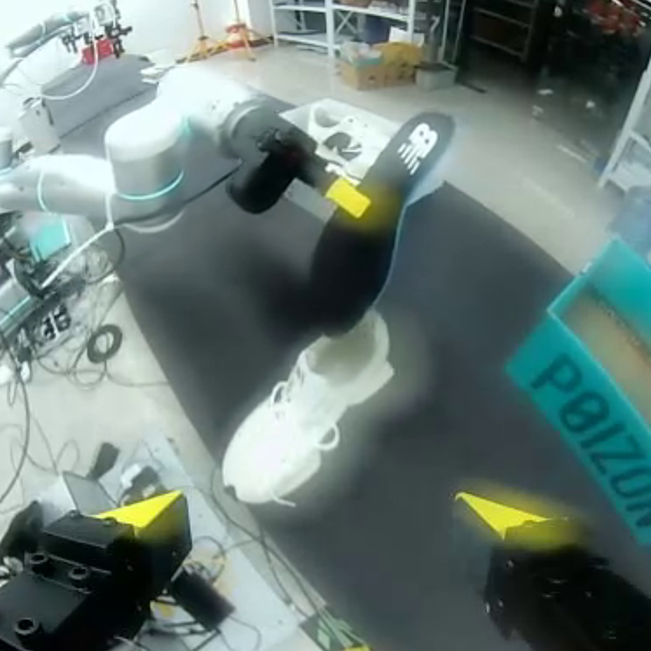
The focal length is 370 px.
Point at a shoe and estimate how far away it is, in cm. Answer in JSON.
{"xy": [276, 449], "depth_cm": 40.9}
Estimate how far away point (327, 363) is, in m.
0.43
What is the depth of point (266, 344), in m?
0.56
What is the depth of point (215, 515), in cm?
106.0
